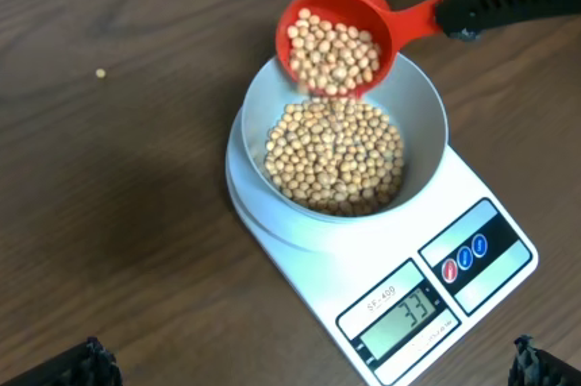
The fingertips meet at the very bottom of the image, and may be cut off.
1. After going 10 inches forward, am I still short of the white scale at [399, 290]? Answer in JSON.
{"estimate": false}
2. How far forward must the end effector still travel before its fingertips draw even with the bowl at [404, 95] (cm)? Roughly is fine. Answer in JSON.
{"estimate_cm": 22}
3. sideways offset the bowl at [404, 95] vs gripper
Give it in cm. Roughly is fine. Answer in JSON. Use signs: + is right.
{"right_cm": 6}
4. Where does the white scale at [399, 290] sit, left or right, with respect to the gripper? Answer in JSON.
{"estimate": "right"}
